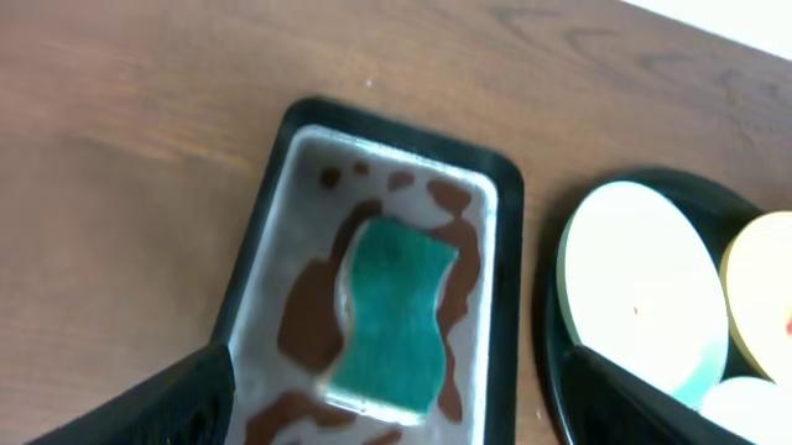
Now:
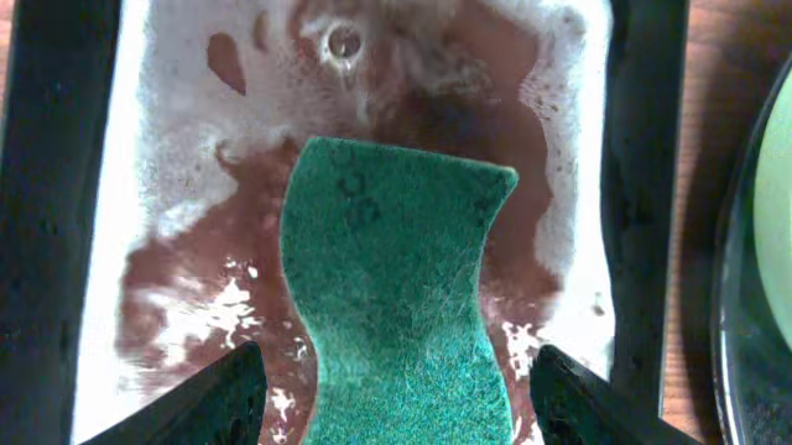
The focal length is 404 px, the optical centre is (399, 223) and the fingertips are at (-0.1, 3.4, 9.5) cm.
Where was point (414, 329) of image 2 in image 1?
[407, 310]
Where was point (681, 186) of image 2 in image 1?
[527, 278]
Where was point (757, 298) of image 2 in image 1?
[562, 326]
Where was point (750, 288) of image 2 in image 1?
[558, 320]
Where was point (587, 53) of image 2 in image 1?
[484, 212]
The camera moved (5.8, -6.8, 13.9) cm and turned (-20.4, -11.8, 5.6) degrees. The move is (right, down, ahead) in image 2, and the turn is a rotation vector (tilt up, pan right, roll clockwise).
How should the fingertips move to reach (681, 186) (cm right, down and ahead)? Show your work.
Match in image 1: (527, 278)
Lens distortion: small
Corrected for the turn = (527, 278) rotated by (20.4, 11.8, -5.6) degrees = (629, 111)
Parallax in y = 111 - 186 = -75 px
Pixels from centre = 111 - 223 = -112 px
Depth = (focal length × move down - pixels from centre × move ahead) / parallax = (404 × (-6.8) - (-112) × 13.9) / (-75) = (-2747.2 - (-1556.8)) / (-75) = -1190.4 / (-75) = 15.9 cm
Right of the camera ≈ 11.3 cm
Down from the camera ≈ -1.5 cm
From the fingertips = (right, down, depth) - fingertips = (11.3, -1.5, 15.9) - (-0.1, 3.4, 9.5) = (11.4, -4.9, 6.4) cm
Would closing now pinch that exact spot? no
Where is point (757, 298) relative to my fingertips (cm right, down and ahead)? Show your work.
Match in image 1: (562, 326)
Lens distortion: small
Corrected for the turn = (562, 326) rotated by (20.4, 11.8, -5.6) degrees = (668, 161)
Parallax in y = 161 - 298 = -137 px
Pixels from centre = 161 - 223 = -62 px
Depth = (focal length × move down - pixels from centre × move ahead) / parallax = (404 × (-6.8) - (-62) × 13.9) / (-137) = (-2747.2 - (-861.8)) / (-137) = -1885.4 / (-137) = 13.8 cm
Right of the camera ≈ 12.5 cm
Down from the camera ≈ 2.6 cm
From the fingertips = (right, down, depth) - fingertips = (12.5, 2.6, 13.8) - (-0.1, 3.4, 9.5) = (12.6, -0.8, 4.3) cm
Would closing now pinch that exact spot? no
